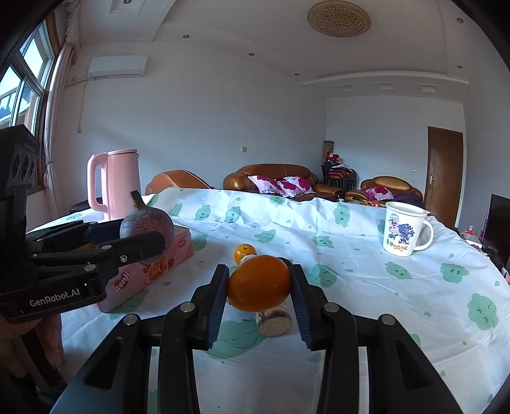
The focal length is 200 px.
| object width the glossy orange at pixel [259, 283] | 3.5 centimetres |
| larger camera distance the glossy orange at pixel [259, 283] or the mug at pixel [405, 229] | The mug |
| the mug at pixel [405, 229] → the tablecloth at pixel [351, 287] length | 18.5 centimetres |
| the tablecloth at pixel [351, 287] camera distance | 23.7 centimetres |
